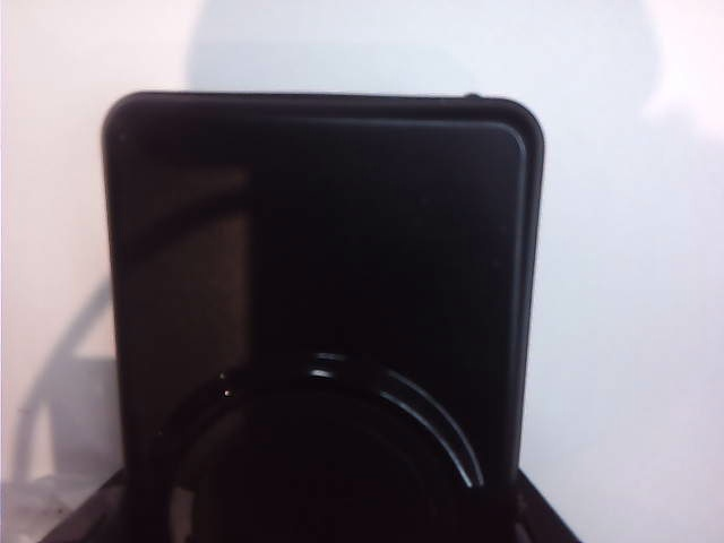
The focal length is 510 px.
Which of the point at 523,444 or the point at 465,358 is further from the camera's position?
the point at 523,444

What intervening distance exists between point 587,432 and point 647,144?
5.6 cm

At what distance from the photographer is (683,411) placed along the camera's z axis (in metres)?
0.101

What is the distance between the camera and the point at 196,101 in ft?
0.249

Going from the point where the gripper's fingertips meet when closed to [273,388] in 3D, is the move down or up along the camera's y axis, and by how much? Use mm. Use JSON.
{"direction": "up", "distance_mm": 19}

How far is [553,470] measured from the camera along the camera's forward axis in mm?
105

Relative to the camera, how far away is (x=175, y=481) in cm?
8.1

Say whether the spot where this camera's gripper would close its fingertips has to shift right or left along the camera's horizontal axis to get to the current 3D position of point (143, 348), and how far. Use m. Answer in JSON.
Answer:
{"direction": "left", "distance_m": 0.027}

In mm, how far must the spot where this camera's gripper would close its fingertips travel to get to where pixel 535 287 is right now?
53

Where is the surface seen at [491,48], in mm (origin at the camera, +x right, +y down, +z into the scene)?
(21, -38, 89)

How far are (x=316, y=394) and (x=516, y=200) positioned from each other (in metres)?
0.041

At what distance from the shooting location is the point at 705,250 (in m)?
0.095

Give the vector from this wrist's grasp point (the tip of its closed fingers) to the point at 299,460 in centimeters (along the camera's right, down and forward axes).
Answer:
(-0.2, -0.8, -1.7)

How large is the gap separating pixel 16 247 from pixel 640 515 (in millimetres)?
135

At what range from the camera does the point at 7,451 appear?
107 mm

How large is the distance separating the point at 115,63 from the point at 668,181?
100 mm

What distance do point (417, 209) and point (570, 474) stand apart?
0.067 meters

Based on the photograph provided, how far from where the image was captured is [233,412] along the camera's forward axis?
79 millimetres

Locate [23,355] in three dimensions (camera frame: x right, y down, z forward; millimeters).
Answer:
(-69, 17, 103)

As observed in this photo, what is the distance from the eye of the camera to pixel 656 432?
0.102 metres

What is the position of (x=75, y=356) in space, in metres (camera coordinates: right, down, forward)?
(-0.058, 0.017, 0.103)

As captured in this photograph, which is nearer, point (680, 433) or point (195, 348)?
point (195, 348)

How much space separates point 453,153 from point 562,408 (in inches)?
2.29

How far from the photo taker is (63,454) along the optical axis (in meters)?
0.107
